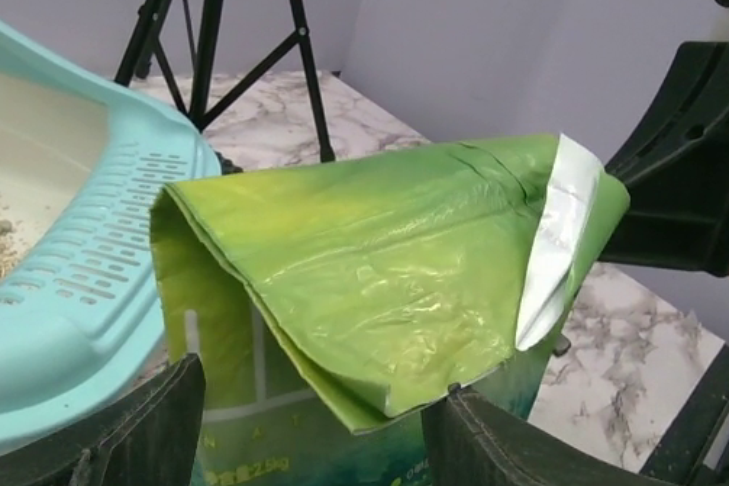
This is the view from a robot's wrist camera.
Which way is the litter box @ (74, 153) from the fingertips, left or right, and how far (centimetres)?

Left by 20.3 centimetres.

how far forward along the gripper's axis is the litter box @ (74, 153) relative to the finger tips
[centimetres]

30.4 centimetres.

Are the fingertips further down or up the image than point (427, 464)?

Up.

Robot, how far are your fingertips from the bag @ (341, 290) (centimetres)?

3.2 centimetres.

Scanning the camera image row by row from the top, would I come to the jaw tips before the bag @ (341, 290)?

No.

